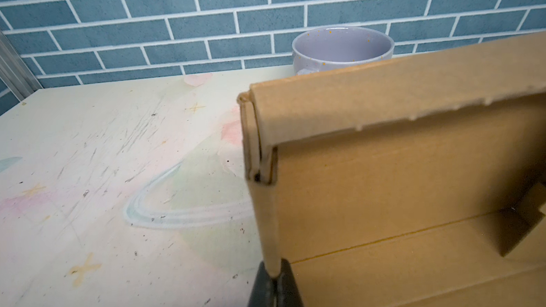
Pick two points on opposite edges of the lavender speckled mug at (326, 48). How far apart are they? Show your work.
Actual size ≈ 12.4 cm
Endpoints: (292, 54), (390, 38)
Apparent size = √((390 − 292)² + (54 − 38)²) = 99 px
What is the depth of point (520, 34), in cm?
45.7
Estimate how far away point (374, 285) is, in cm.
14.9
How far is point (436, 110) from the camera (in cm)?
6.9
